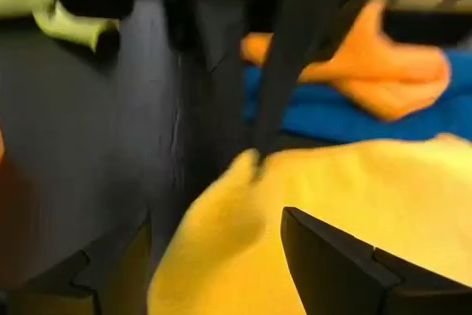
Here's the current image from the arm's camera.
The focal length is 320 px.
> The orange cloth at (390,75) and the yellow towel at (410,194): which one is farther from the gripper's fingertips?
The orange cloth.
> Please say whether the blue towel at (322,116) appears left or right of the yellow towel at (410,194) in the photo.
Left.
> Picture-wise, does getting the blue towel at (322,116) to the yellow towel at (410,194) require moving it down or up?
Down.
